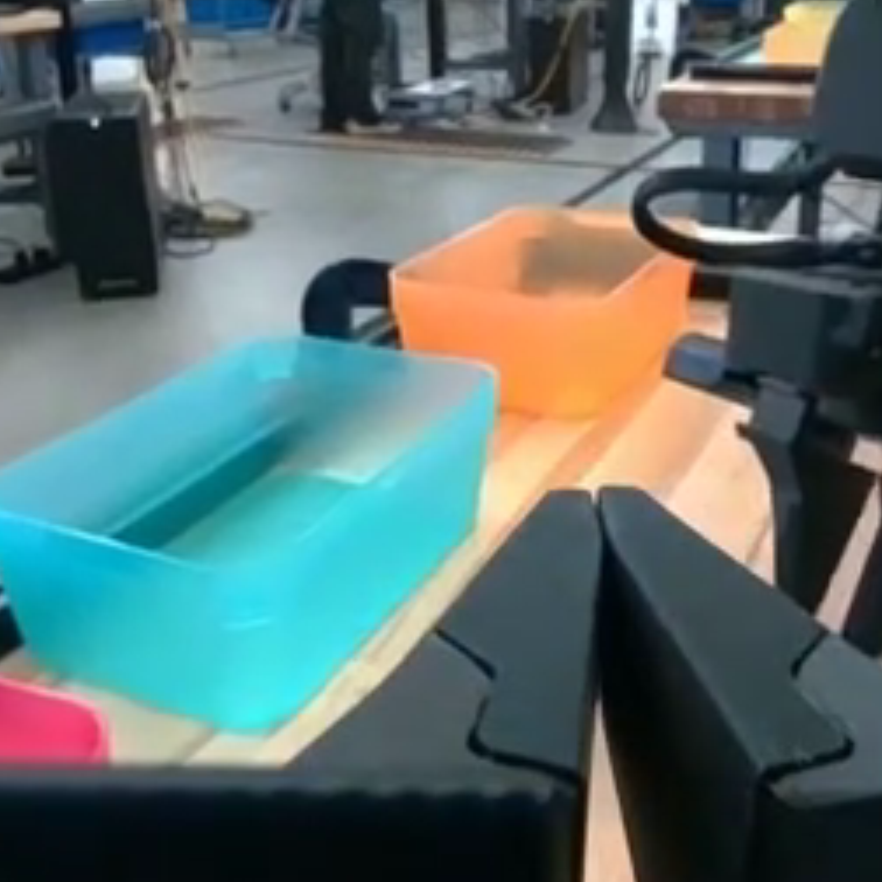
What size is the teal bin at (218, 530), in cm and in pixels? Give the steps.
Physical size ≈ 19.2 cm
Opposite edges: (31, 653), (494, 412)
Apparent size = √((494 - 31)² + (653 - 412)²) = 522 px
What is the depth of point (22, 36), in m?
4.012
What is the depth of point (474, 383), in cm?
48.7
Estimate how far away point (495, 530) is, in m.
0.489
